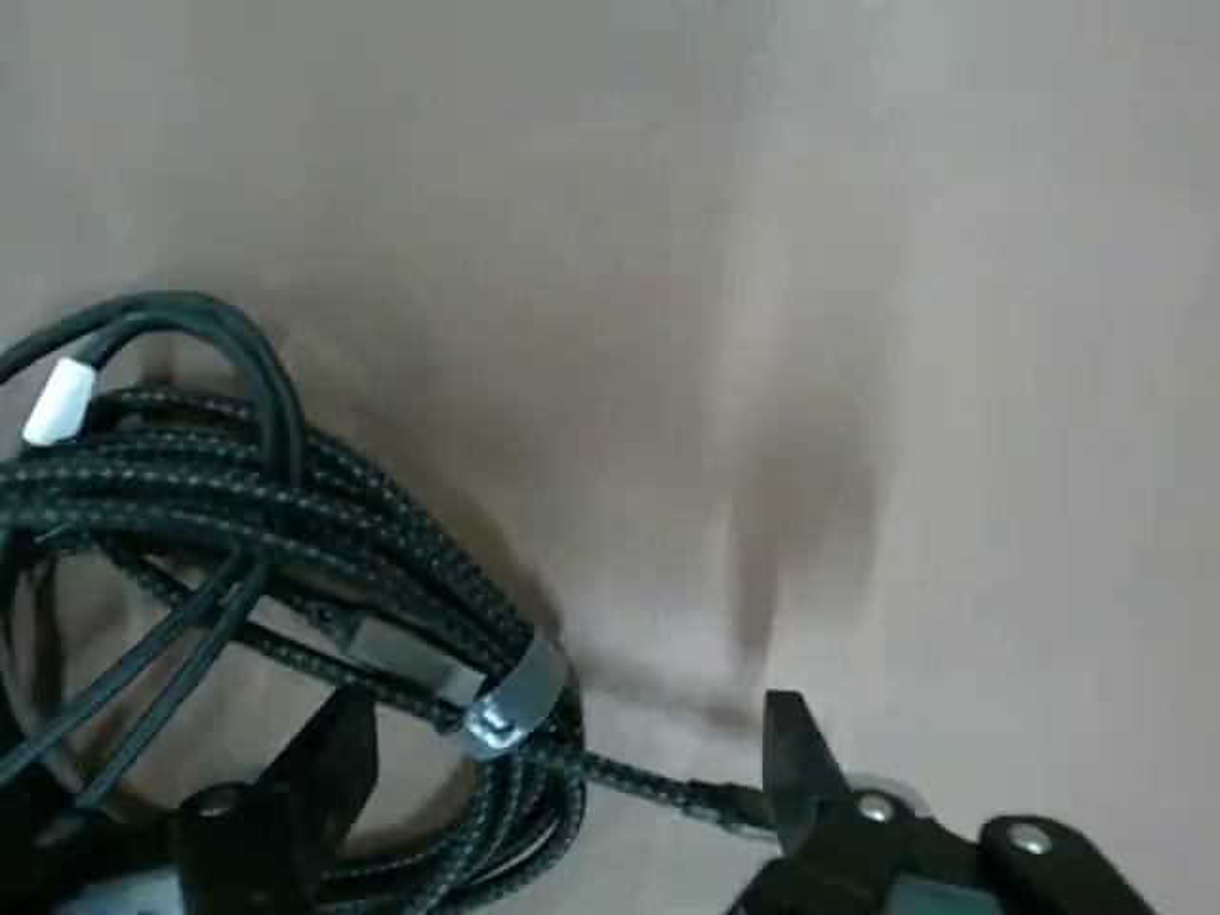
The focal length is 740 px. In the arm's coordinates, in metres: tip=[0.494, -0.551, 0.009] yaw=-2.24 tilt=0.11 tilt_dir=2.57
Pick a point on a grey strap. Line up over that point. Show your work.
Grey strap: pixel (515, 700)
Where the gripper would land: (575, 692)
Offset right in the image ≈ -0.011 m
Offset up in the image ≈ 0.006 m
Image right, in the arm's axes = (cos(yaw), sin(yaw)) = (cos(-2.24), sin(-2.24)) = (-0.620, -0.784)
Image up, in the arm's axes = (-sin(yaw), cos(yaw)) = (0.784, -0.620)
Move = offset right × image right + offset up × image up = -0.011 × (-0.620, -0.784) + 0.006 × (0.784, -0.620) = (0.012, 0.005) m
Goal = tip + move = (0.494, -0.551) + (0.012, 0.005) = (0.506, -0.546) m
Distance to move = √(0.012² + 0.005²) = 0.013 m
Lined up before moving (within 0.02 m)? 0.013 < 0.02, so yes
